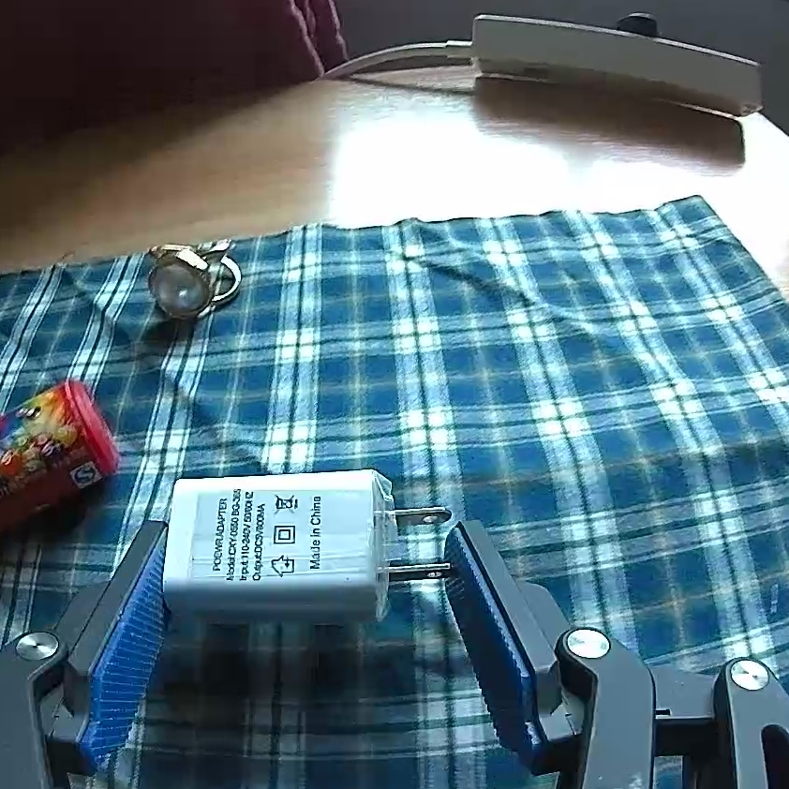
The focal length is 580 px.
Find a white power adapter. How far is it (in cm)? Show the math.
Location: (285, 549)
Endpoints: (306, 473), (306, 621)
Size in the image = 621 - 473 = 148 px
Real size ≈ 3.0 cm
Depth = focal length * real size / size in the image = 580 * 3.0 / 148 = 11.8 cm
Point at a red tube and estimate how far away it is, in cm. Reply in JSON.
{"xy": [45, 452], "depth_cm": 14.0}
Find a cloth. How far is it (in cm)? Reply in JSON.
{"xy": [607, 388], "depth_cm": 15.7}
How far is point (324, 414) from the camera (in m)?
0.167
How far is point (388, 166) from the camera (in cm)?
25.9
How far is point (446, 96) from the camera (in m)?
0.314
